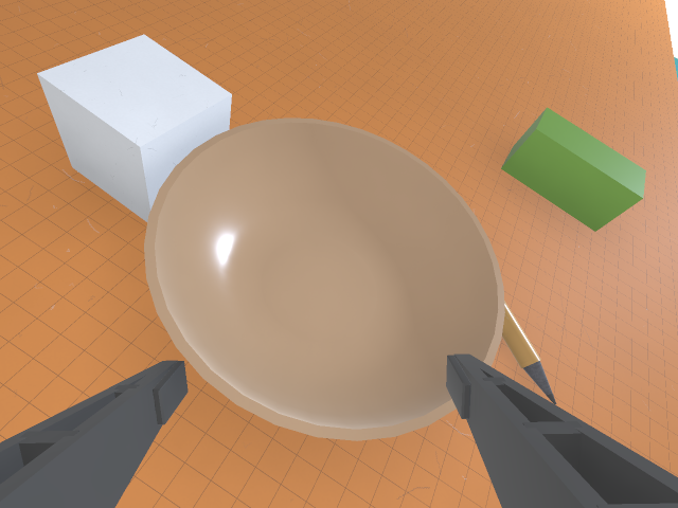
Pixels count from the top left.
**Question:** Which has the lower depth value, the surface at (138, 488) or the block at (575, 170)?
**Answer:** The surface at (138, 488) is nearer the lens.

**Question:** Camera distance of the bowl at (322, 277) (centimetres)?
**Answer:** Somewhere near 17.4 centimeters.

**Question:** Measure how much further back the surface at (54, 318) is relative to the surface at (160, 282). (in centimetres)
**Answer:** 2.0 centimeters more distance.

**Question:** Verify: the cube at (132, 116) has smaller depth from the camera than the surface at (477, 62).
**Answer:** yes

